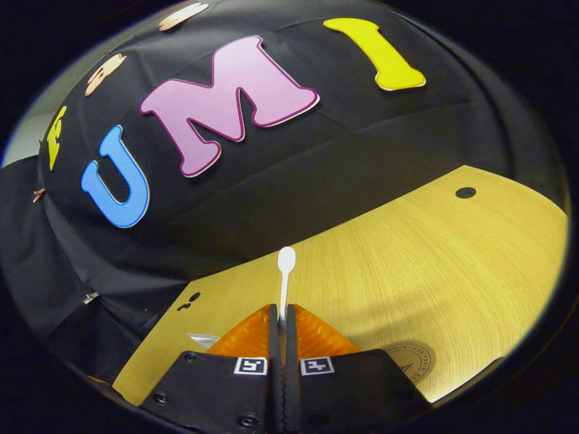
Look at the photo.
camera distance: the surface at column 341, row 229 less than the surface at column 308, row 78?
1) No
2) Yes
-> 1)
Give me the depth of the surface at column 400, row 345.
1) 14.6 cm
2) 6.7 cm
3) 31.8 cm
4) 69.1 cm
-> 1)
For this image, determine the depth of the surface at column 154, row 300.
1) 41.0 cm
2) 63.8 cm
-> 2)
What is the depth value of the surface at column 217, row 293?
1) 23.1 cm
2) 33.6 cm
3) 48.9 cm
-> 3)
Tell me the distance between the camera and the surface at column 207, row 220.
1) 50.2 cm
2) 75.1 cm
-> 1)
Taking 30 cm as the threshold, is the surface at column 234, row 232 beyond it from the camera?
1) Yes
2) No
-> 1)
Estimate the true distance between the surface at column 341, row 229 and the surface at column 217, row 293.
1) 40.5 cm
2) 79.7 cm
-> 1)
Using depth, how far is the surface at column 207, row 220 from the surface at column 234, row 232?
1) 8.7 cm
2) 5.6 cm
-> 1)
